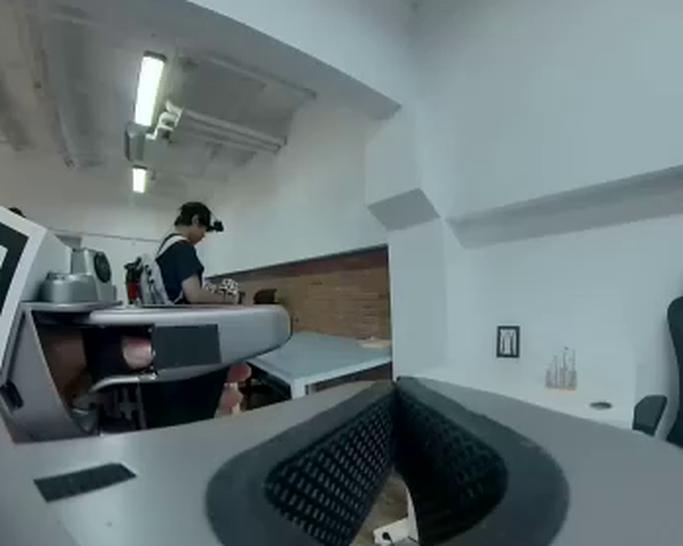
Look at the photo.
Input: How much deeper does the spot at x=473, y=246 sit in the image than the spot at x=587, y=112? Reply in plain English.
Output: 62.6 cm farther.
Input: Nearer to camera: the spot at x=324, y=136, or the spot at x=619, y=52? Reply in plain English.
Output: It looks like the spot at x=619, y=52 is nearer.
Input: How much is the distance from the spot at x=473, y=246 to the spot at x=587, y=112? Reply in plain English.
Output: Best guess: 85.1 cm.
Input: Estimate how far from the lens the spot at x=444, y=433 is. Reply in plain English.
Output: Estimated at 8.3 cm.
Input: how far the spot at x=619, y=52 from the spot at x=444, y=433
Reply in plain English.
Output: 154.0 cm or so.
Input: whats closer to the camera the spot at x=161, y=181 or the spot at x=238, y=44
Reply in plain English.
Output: I'd say the spot at x=238, y=44.
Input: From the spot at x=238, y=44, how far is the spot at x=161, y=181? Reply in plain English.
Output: Around 456.4 cm, point to point.
